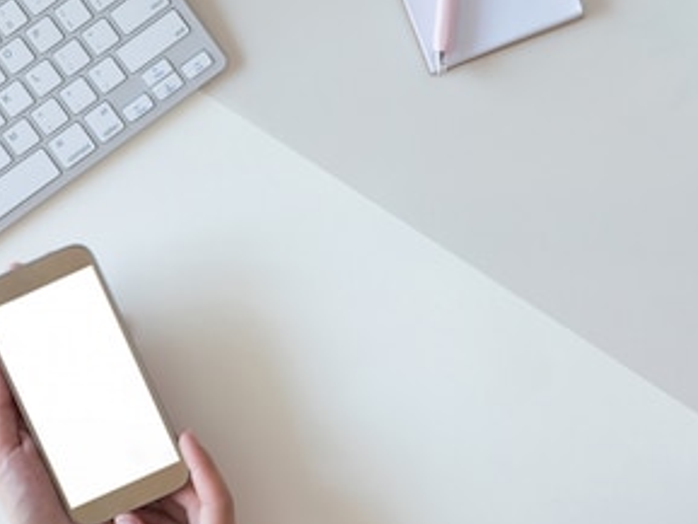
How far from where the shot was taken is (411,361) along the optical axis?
0.94 meters

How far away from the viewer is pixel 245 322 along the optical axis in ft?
3.09

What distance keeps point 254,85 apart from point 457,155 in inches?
5.6

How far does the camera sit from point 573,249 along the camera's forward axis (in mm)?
934

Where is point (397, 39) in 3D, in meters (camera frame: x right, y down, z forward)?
(0.03, -0.15, 0.94)

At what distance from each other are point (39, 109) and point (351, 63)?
21cm

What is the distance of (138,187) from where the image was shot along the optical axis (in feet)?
3.09

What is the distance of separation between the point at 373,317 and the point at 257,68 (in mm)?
182

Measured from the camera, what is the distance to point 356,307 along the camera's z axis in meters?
0.94

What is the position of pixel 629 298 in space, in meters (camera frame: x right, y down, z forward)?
(0.19, 0.02, 0.93)

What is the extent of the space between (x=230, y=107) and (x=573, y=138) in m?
0.23

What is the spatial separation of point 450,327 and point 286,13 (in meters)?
0.23

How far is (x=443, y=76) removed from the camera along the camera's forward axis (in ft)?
3.08

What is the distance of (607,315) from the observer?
934 mm

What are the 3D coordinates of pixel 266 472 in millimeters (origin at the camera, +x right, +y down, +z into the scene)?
(-54, 138, 941)

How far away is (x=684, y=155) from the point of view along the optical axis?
0.94 m

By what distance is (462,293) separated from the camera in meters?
0.94

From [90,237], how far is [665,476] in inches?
16.2
